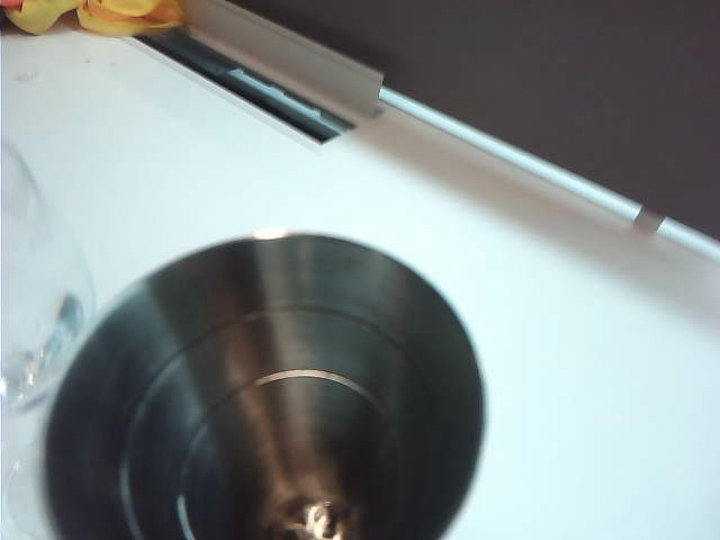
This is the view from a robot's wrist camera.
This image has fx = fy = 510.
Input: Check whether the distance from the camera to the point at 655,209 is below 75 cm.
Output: Yep
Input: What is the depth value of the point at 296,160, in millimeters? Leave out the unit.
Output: 537
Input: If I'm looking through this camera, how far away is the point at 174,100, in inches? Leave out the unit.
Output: 23.3
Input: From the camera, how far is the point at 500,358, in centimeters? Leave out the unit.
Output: 38.1
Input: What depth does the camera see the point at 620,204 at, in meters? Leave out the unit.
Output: 0.534
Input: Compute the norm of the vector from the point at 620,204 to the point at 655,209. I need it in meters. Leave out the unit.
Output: 0.036
